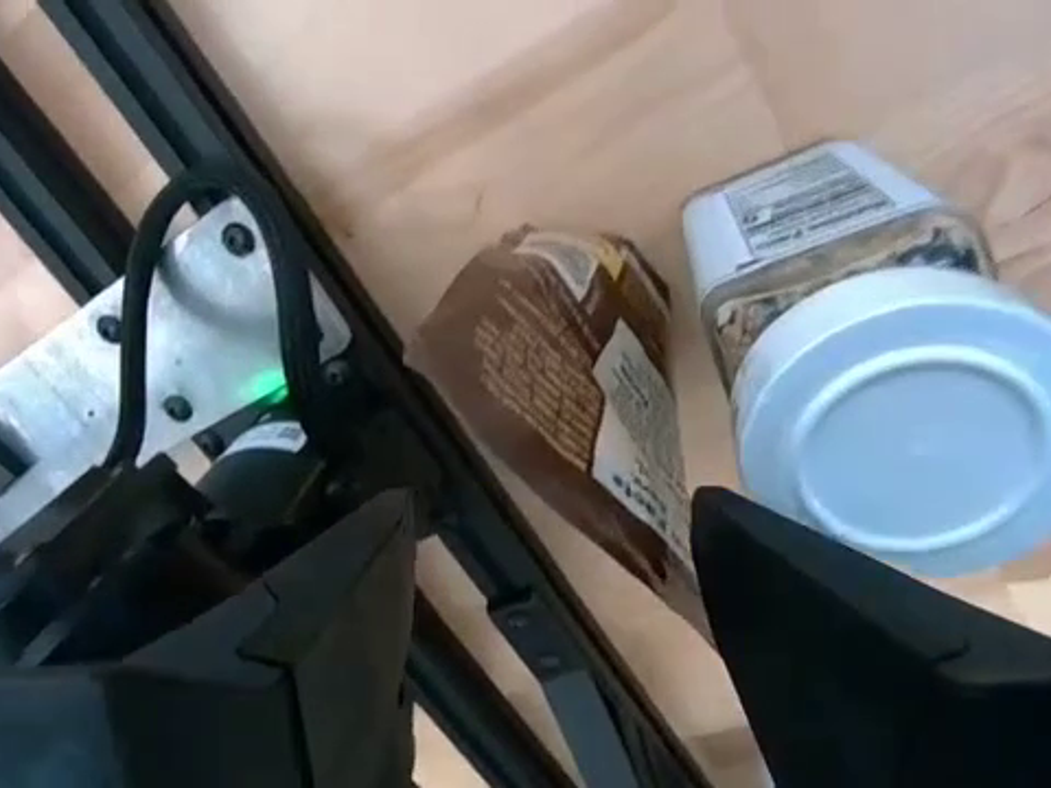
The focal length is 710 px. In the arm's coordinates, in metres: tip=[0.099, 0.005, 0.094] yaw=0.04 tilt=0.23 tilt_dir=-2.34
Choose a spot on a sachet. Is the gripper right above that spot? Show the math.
Sachet: at (583, 395)
Going straight down, the gripper lands at: (578, 289)
Offset right in the picture ≈ 0.005 m
Offset up in the picture ≈ 0.013 m (measured parallel to the ground, though from here the point appears below the landing spot)
Picture right, in the arm's axes = (cos(yaw), sin(yaw)) = (cos(0.04), sin(0.04)) = (0.999, 0.040)
Picture up, in the arm's axes = (-sin(yaw), cos(yaw)) = (-0.040, 0.999)
Move = offset right × picture right + offset up × picture up = 0.005 × (0.999, 0.040) + 0.013 × (-0.040, 0.999) = (0.004, 0.013) m
Target = tip + move = (0.099, 0.005) + (0.004, 0.013) = (0.103, 0.018) m
Length of the move = √(0.004² + 0.013²) = 0.014 m
Lined up (within 0.02 m)? 0.014 < 0.02, so yes
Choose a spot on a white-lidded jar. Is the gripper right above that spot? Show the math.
White-lidded jar: at (911, 406)
Going straight down, the gripper lands at: (578, 289)
Offset right in the picture ≈ 0.046 m
Offset up in the picture ≈ 0.025 m (measured parallel to the ground, though from here the point appears below the landing spot)
Picture right, in the arm's axes = (cos(yaw), sin(yaw)) = (cos(0.04), sin(0.04)) = (0.999, 0.040)
Picture up, in the arm's axes = (-sin(yaw), cos(yaw)) = (-0.040, 0.999)
Move = offset right × picture right + offset up × picture up = 0.046 × (0.999, 0.040) + 0.025 × (-0.040, 0.999) = (0.045, 0.027) m
Target = tip + move = (0.099, 0.005) + (0.045, 0.027) = (0.144, 0.032) m
Length of the move = √(0.045² + 0.027²) = 0.052 m
Lined up (within 0.02 m)? 0.052 ≥ 0.02, so no
